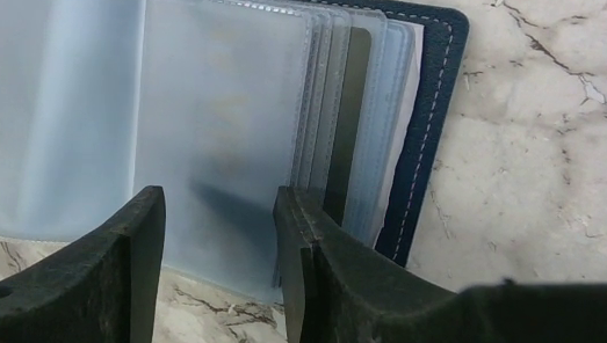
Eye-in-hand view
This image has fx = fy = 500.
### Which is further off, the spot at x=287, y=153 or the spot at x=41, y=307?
The more distant is the spot at x=287, y=153.

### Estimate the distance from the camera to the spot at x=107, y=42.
Approximately 152mm.

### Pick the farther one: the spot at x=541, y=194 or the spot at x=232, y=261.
It's the spot at x=232, y=261.

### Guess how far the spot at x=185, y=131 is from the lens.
It's 156mm away.

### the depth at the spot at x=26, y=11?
Roughly 149mm.

